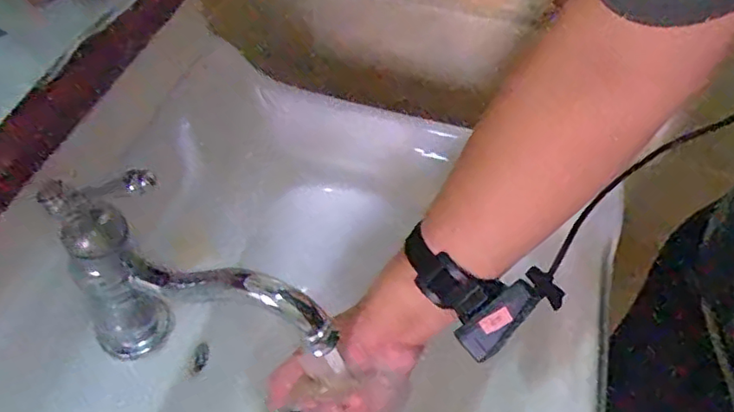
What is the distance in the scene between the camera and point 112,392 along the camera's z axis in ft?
1.794

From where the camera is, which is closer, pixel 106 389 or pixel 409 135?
pixel 106 389

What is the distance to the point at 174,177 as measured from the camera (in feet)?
1.766

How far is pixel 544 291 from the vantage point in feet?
1.540

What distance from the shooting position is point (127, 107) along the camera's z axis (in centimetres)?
45.3

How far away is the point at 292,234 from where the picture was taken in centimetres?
65.4

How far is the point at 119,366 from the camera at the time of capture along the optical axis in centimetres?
54.7

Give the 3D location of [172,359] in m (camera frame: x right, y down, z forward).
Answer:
(-0.180, 0.142, 0.571)

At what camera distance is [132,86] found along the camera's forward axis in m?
0.438

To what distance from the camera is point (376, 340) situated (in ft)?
1.646

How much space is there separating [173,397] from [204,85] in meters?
0.291

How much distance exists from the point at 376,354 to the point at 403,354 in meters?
0.025

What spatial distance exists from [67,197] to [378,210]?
35.9 centimetres

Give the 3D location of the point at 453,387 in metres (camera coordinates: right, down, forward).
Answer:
(0.074, 0.156, 0.529)

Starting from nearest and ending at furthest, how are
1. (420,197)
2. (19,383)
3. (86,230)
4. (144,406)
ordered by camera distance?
(86,230) → (19,383) → (144,406) → (420,197)

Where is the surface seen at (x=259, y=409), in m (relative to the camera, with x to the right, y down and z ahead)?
(-0.107, 0.203, 0.614)

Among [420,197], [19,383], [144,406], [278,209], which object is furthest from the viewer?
[420,197]

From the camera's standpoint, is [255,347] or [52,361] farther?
[255,347]

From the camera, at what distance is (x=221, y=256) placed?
612 millimetres

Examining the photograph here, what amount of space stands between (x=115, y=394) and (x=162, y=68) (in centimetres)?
29.6

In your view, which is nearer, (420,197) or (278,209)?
(278,209)

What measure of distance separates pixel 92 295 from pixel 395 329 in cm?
25.6

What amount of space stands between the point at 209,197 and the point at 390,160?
0.698 feet
